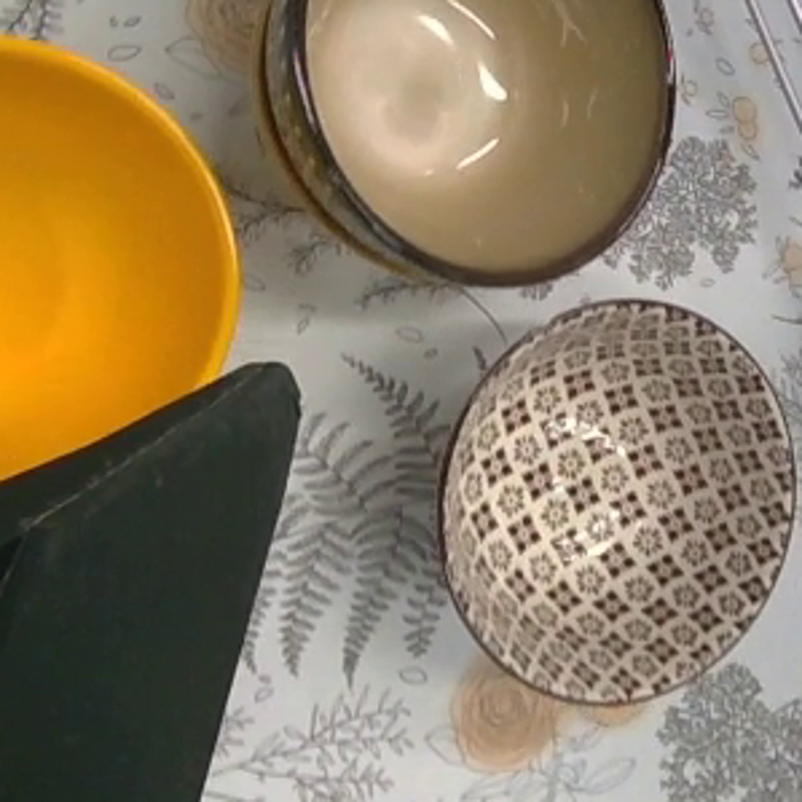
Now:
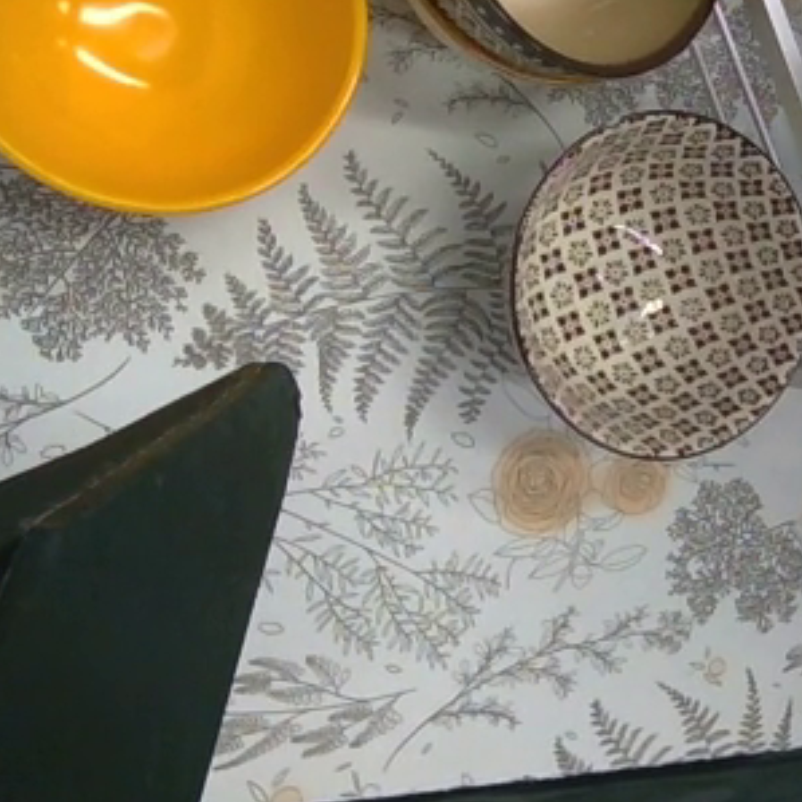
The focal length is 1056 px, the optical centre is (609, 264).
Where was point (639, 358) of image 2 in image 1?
[606, 558]
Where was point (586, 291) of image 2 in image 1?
[538, 491]
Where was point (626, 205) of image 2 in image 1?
[575, 388]
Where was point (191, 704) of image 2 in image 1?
on the gripper
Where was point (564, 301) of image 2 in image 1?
[514, 507]
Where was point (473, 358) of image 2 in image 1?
[416, 582]
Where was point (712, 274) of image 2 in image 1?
[679, 455]
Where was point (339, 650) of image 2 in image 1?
out of view
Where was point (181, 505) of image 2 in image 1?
on the gripper
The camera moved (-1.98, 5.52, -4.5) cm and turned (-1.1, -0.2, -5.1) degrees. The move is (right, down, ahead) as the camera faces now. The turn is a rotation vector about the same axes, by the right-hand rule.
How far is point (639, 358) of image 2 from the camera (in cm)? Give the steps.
In image 1: (606, 558)
Lens distortion: small
Corrected for the turn = (606, 558) rotated by (1.1, 0.2, 5.1) degrees = (585, 535)
Shift in y = 535 - 358 = 177 px
Pixels from centre = 535 - 264 = 271 px
Depth = (focal length * move down - pixels from centre * move ahead) / shift = (1056 * 5.52 - 271 * (-4.5)) / 177 = (5829.12 - (-1219.5)) / 177 = 7048.62 / 177 = 39.8 cm
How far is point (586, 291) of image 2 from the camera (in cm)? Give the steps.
In image 1: (538, 491)
Lens distortion: small
Corrected for the turn = (538, 491) rotated by (1.1, 0.2, 5.1) degrees = (523, 463)
Shift in y = 463 - 291 = 172 px
Pixels from centre = 463 - 264 = 199 px
Depth = (focal length * move down - pixels from centre * move ahead) / shift = (1056 * 5.52 - 199 * (-4.5)) / 172 = (5829.12 - (-895.5)) / 172 = 6724.62 / 172 = 39.1 cm
